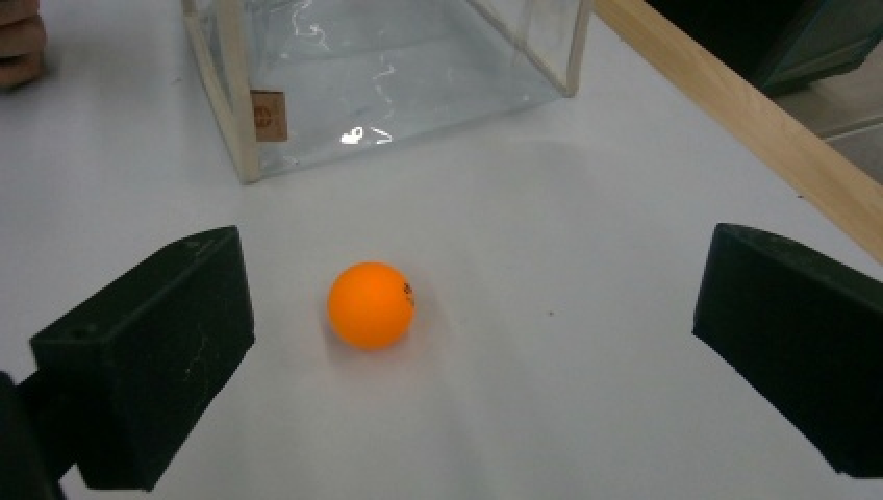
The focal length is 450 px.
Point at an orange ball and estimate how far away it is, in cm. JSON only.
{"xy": [371, 296], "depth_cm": 19.5}
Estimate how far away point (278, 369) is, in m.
0.211
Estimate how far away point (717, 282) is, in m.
0.083
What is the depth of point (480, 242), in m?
0.261
